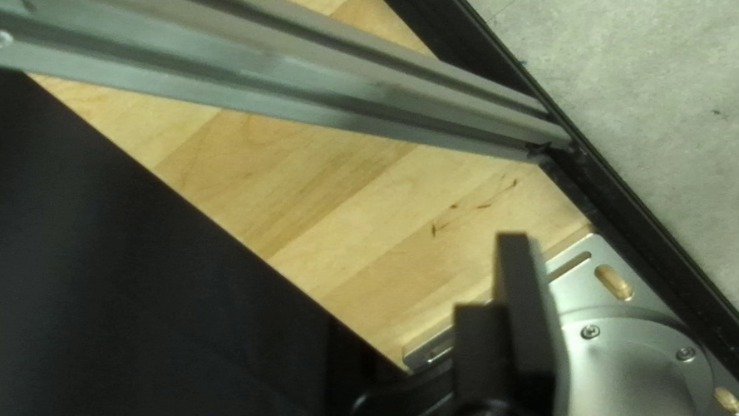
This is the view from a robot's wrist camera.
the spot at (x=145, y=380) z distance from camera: 0.508 m
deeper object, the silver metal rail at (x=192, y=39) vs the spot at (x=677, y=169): The spot at (x=677, y=169)
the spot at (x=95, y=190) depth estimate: 0.533 m
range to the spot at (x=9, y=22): 0.144 m
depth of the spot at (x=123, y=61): 0.164 m
